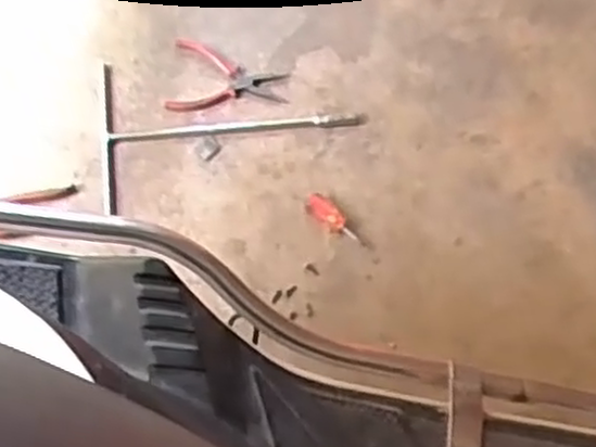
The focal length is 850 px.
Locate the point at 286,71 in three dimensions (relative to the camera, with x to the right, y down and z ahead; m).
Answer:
(-0.015, -0.192, 1.066)

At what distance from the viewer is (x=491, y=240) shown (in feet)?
3.28

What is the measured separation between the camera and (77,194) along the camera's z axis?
100.9cm

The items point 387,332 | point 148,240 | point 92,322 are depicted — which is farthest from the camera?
point 387,332

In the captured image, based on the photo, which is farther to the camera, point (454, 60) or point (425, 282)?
point (454, 60)

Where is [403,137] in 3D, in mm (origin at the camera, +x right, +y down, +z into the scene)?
(130, -107, 1051)

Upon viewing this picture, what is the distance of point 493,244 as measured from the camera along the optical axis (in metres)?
1.00

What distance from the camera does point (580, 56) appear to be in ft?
3.58

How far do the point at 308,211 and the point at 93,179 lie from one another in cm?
26.3

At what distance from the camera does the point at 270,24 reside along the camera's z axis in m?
1.09

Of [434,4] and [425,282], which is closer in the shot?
[425,282]

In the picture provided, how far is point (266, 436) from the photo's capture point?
57.2 cm

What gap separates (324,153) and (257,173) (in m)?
0.08

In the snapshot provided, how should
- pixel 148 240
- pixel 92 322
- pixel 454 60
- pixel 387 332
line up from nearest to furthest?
pixel 92 322, pixel 148 240, pixel 387 332, pixel 454 60

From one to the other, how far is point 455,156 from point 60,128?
479 mm

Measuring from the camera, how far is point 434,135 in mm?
1050

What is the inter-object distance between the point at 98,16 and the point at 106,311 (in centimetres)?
64.6

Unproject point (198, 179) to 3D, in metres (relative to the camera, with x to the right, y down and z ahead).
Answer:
(-0.120, -0.053, 1.018)

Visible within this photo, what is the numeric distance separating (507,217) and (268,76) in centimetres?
34.0

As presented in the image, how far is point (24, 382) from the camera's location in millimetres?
272

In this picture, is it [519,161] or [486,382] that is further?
[519,161]

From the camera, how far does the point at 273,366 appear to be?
23.70 inches

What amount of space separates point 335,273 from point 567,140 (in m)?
0.35
